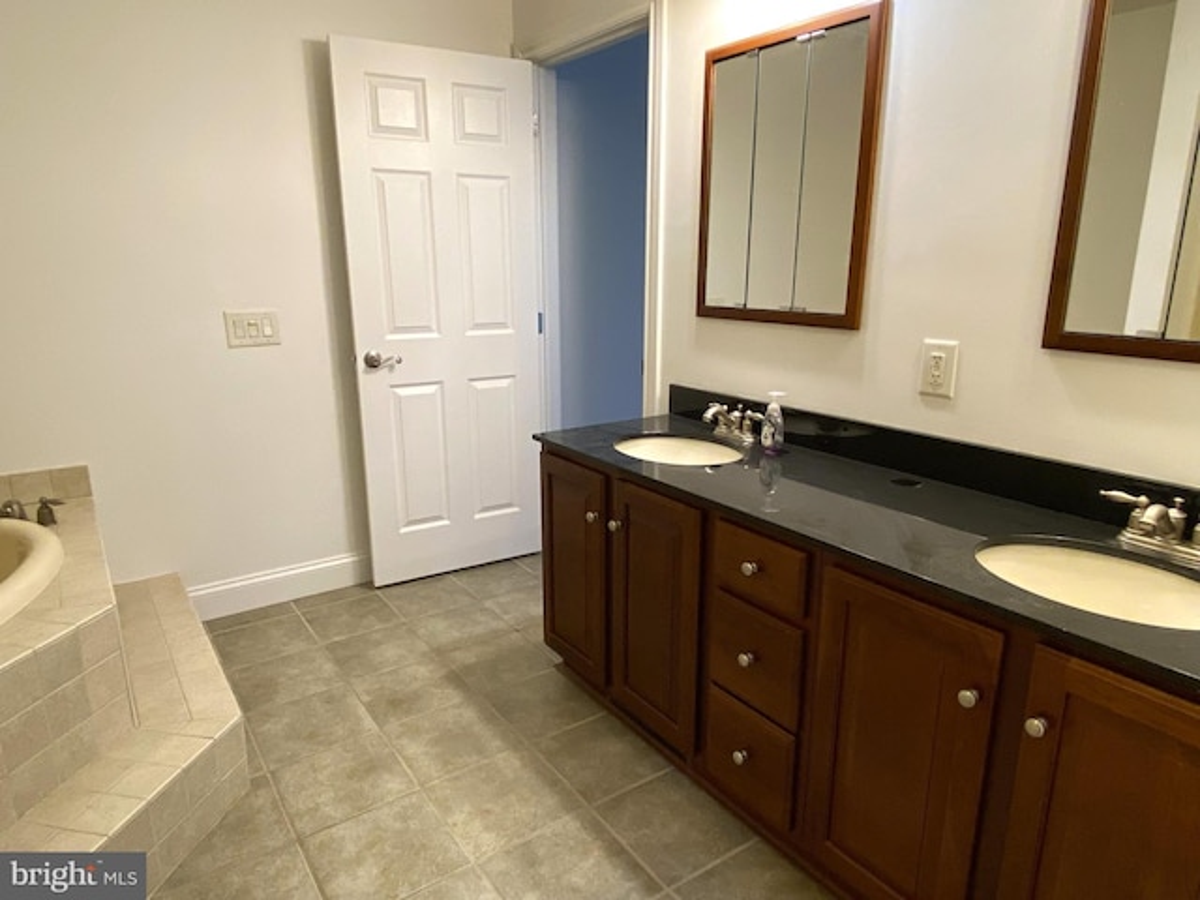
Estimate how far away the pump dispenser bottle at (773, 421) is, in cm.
189.7
